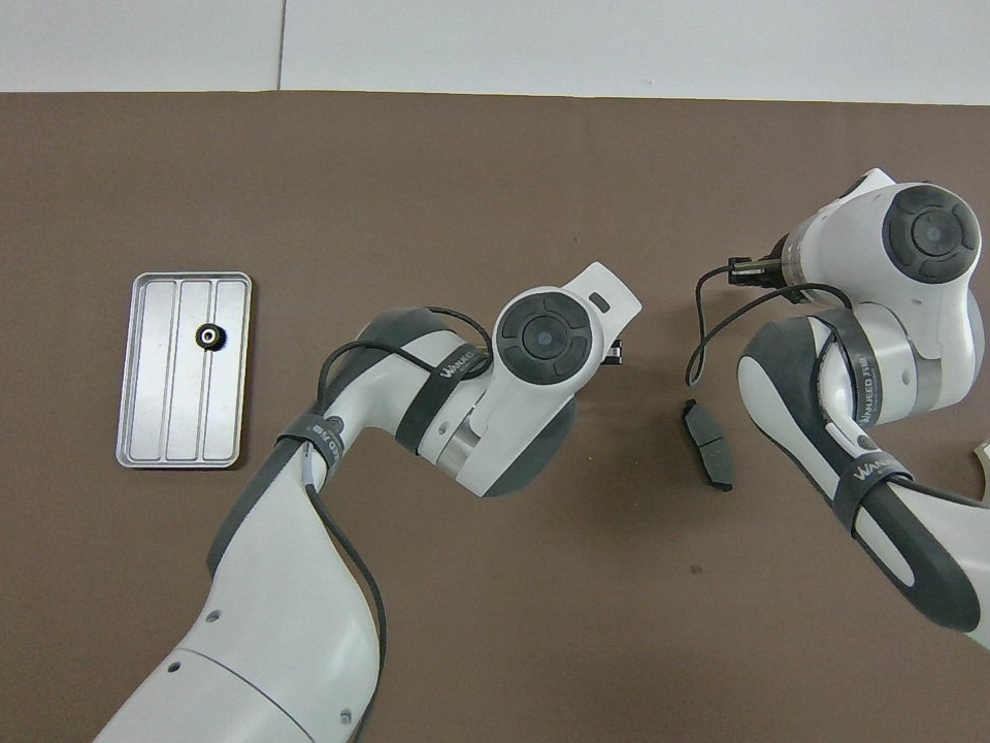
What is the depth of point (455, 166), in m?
0.919
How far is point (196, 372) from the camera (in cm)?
86.2
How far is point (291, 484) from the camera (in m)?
0.471
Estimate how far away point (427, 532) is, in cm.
85.2
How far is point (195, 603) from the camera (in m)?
0.825
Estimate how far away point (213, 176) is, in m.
0.914
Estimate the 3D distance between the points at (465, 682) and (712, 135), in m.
0.747
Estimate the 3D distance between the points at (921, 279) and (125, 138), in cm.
96.6
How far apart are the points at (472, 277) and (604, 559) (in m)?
0.386
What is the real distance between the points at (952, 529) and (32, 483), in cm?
97.7
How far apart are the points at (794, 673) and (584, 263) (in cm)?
55.6
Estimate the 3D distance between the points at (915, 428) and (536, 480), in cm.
55.1
